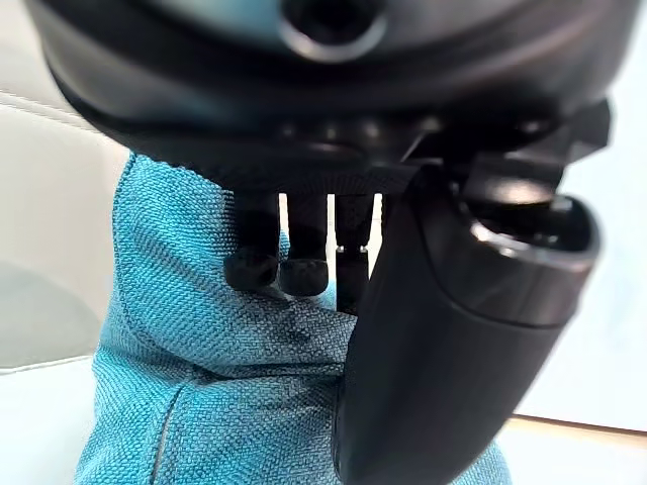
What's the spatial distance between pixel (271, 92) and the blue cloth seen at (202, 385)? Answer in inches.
3.3 in.
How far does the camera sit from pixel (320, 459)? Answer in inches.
3.5 in.
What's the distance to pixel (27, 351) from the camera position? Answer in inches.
8.4 in.
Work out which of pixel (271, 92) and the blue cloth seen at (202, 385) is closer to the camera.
Pixel (271, 92).
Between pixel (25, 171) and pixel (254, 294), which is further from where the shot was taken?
Pixel (25, 171).
